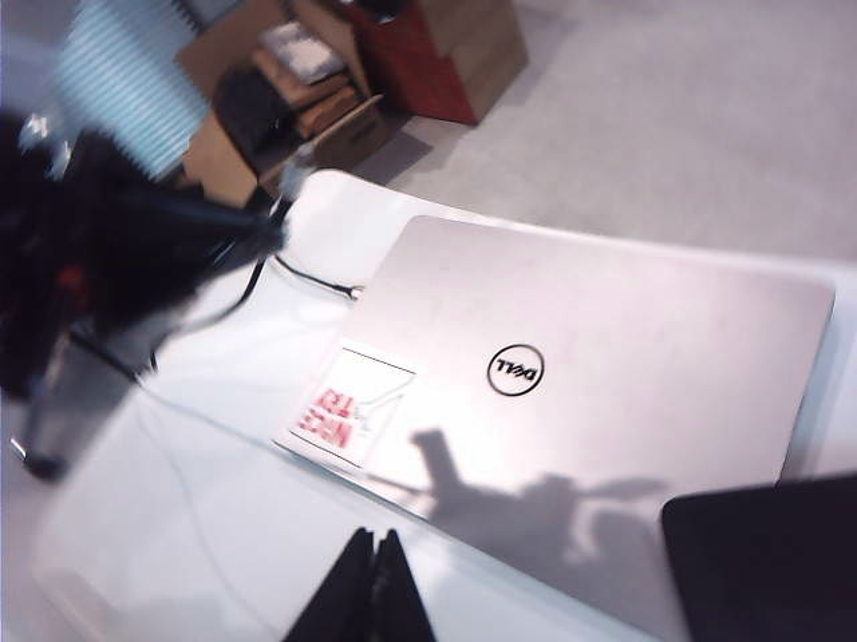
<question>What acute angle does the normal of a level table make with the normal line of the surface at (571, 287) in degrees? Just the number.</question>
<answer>1</answer>
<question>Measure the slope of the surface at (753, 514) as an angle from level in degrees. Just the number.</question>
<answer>7</answer>
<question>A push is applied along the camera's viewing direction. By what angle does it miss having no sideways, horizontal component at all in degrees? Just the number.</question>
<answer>42</answer>
